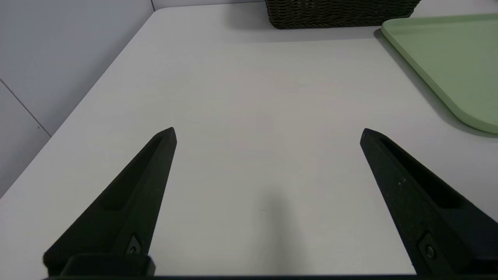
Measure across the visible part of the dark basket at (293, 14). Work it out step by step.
Real span: about 23.4 cm
Opposite edges: (268, 14), (411, 14)
Span in pixels = 411 - 268 = 143 px
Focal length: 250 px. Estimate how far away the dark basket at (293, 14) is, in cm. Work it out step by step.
Depth = focal length * real span / span in pixels = 250 * 23.4 / 143 = 40.9 cm
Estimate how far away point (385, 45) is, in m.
0.373
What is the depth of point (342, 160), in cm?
22.7
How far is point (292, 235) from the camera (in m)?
0.181
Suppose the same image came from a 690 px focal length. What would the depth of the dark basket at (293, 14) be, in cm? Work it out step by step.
Depth = focal length * real span / span in pixels = 690 * 23.4 / 143 = 112.9 cm
